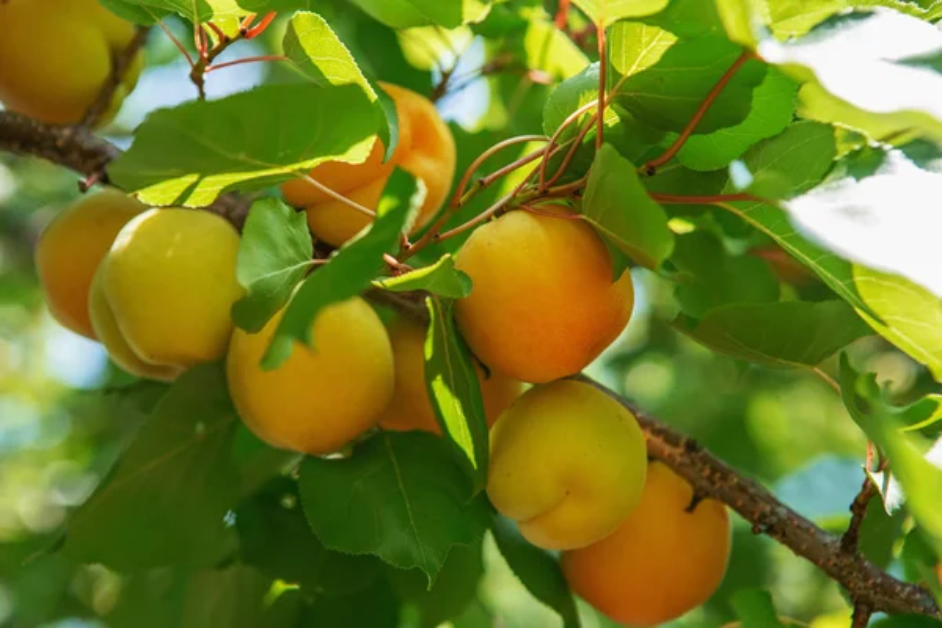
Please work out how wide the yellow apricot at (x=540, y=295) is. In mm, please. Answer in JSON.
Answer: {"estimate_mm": 46}
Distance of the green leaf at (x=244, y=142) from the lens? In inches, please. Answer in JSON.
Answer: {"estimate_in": 15.3}
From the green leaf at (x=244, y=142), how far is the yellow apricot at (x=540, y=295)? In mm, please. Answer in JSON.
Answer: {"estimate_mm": 88}
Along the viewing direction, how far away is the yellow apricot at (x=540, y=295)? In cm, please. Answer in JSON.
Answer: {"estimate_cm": 41.0}
